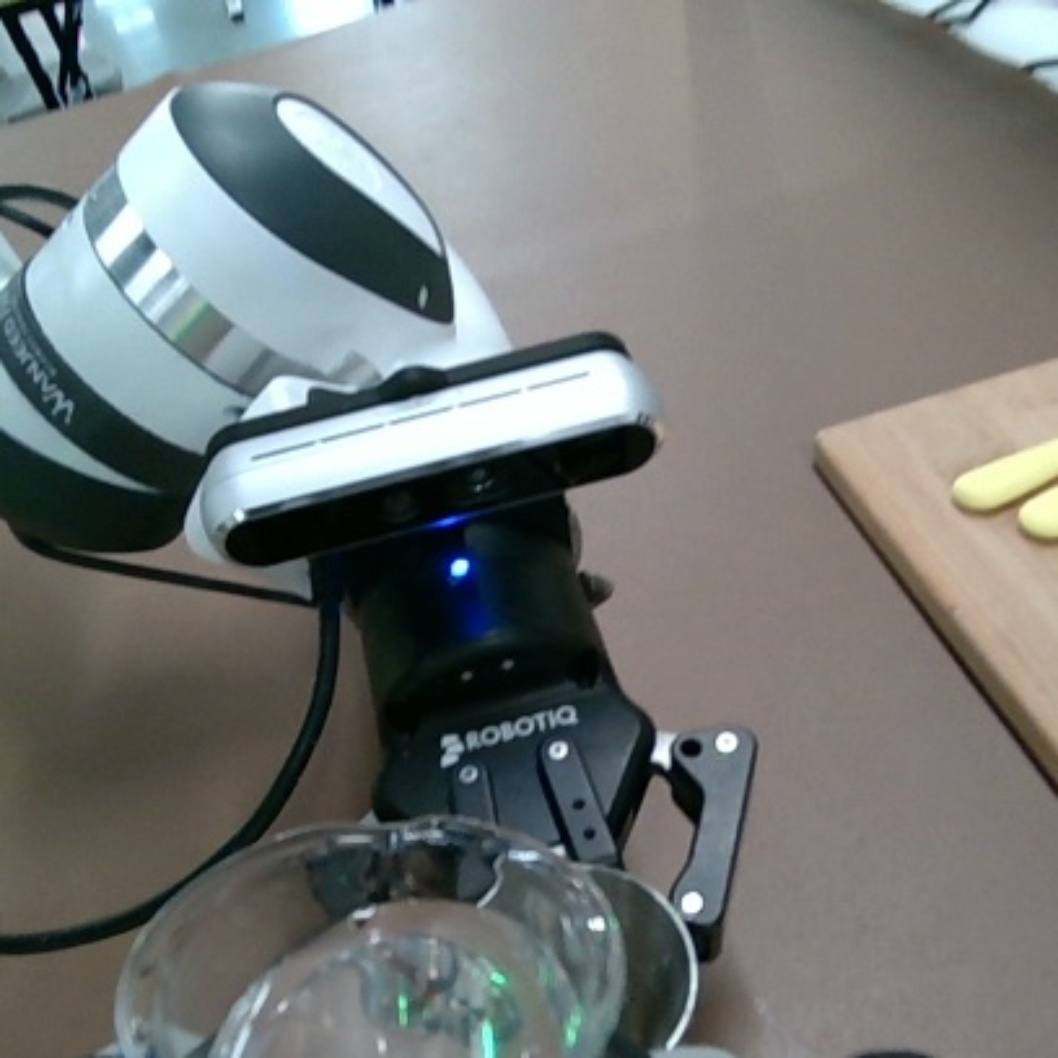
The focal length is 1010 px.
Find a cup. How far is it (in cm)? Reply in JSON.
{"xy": [369, 1012], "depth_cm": 14.4}
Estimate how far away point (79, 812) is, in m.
0.427
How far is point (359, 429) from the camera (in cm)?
25.8
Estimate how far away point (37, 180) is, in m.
1.047
